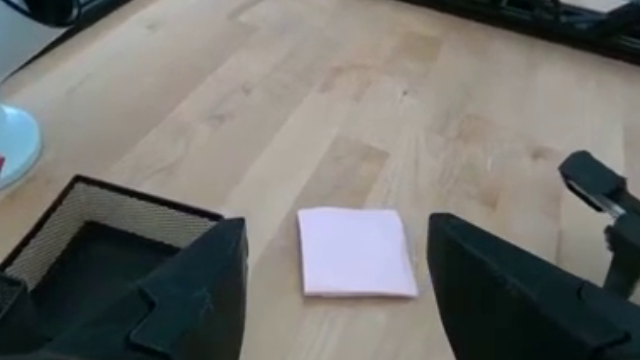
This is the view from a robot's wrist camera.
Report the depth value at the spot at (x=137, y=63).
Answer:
52.5 centimetres
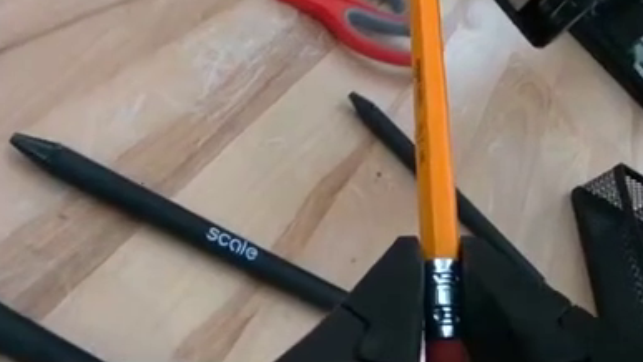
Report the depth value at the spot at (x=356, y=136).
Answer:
25.5 centimetres
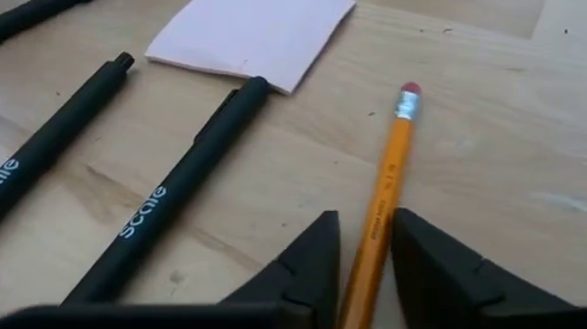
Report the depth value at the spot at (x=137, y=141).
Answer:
12.4 centimetres
